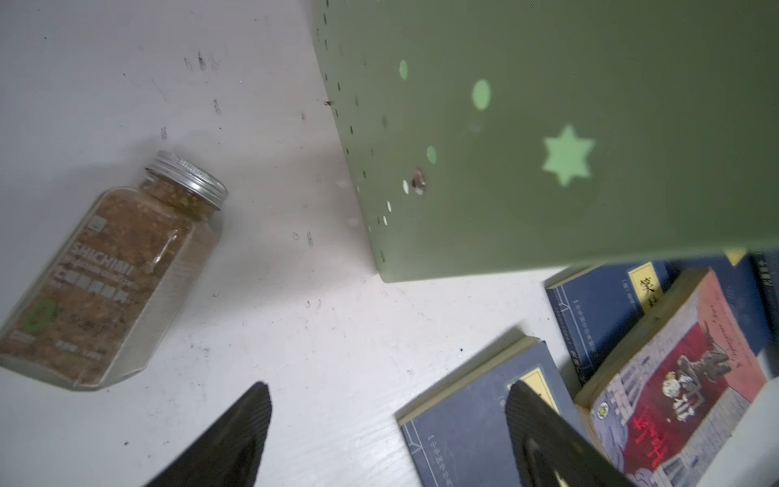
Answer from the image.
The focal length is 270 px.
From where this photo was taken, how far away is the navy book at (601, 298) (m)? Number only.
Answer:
0.255
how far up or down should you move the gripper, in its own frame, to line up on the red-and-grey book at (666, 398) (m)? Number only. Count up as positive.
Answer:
-0.142
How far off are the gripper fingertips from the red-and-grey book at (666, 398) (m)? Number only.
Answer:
0.304
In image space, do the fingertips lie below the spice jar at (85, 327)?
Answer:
yes
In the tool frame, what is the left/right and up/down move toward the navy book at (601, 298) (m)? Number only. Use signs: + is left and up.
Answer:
[-0.202, -0.074]
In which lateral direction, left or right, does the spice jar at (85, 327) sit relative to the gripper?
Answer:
left
